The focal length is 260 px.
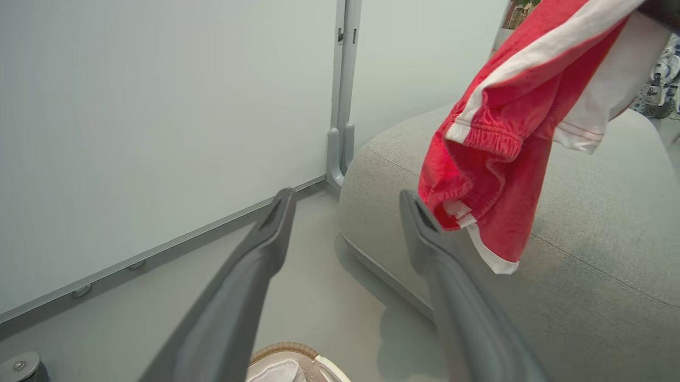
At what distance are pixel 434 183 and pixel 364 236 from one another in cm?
30.6

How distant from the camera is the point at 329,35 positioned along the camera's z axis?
0.627 meters

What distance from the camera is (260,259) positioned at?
7.2cm

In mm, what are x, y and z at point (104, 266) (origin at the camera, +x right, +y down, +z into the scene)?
(-485, 176, 506)

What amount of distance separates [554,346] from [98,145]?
0.751 metres

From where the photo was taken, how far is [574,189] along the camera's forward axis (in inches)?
14.83

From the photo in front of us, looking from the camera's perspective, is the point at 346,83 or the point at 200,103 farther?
the point at 346,83

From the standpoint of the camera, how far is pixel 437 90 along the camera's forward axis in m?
1.110

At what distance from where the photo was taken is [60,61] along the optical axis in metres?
0.336

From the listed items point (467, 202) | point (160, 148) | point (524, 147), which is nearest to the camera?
point (524, 147)

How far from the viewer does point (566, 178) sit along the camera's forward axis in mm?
395

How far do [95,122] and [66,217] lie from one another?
0.182m

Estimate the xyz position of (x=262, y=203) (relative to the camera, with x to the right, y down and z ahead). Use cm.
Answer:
(-22.1, 6.4, 73.3)

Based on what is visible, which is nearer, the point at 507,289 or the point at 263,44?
the point at 507,289

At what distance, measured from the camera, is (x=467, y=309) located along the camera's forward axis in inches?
2.42

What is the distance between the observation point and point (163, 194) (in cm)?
52.7

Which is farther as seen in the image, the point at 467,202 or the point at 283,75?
the point at 283,75

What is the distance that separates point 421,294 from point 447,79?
977mm

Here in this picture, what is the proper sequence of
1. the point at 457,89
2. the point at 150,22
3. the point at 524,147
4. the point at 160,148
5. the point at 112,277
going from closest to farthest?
1. the point at 524,147
2. the point at 150,22
3. the point at 160,148
4. the point at 112,277
5. the point at 457,89

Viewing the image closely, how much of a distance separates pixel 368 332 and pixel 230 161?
0.486 m

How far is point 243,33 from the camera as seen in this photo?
491 mm

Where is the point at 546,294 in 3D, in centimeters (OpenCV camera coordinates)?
(26.7, 14.8, 32.4)

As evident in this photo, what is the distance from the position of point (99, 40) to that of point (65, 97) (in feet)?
0.324
